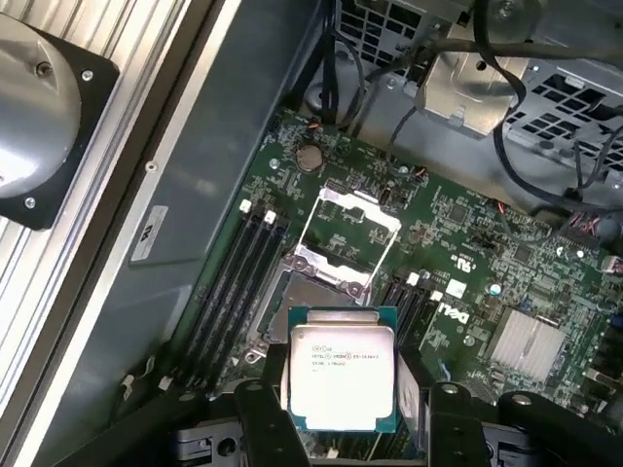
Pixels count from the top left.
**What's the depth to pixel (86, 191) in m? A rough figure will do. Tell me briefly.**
The camera is separated from pixel (86, 191) by 0.33 m.

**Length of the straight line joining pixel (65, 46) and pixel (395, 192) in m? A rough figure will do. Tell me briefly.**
The direct distance between pixel (65, 46) and pixel (395, 192) works out to 0.30 m.

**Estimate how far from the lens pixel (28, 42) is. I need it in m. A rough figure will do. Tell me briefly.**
Pixel (28, 42) lies at roughly 0.29 m from the camera.

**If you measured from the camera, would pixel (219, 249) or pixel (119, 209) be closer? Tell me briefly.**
Between pixel (219, 249) and pixel (119, 209), the one that comes first in depth is pixel (119, 209).

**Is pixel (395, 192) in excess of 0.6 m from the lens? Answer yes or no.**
No

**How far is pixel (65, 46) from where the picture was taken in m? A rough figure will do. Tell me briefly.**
From the viewpoint of this photo, pixel (65, 46) is 0.32 m away.

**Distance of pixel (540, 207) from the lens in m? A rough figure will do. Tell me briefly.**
The distance between the lens and pixel (540, 207) is 0.31 m.

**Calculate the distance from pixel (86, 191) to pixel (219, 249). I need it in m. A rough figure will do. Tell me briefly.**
Between pixel (86, 191) and pixel (219, 249), the distance is 0.14 m.

